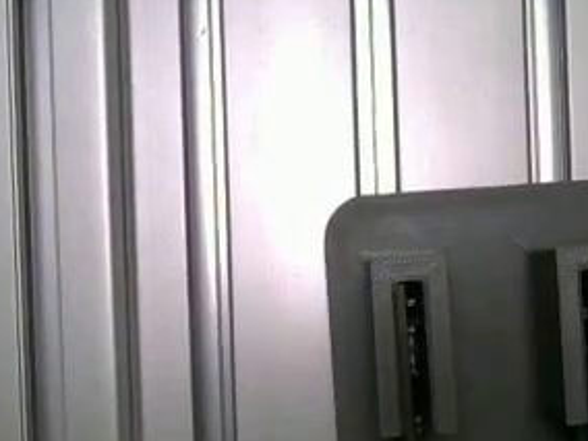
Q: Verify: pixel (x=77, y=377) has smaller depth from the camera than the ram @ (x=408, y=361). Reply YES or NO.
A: NO
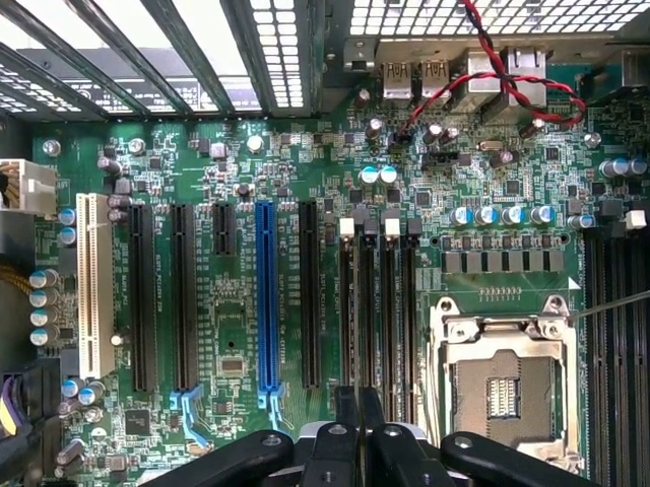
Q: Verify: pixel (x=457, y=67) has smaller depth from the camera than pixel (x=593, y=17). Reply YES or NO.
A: NO
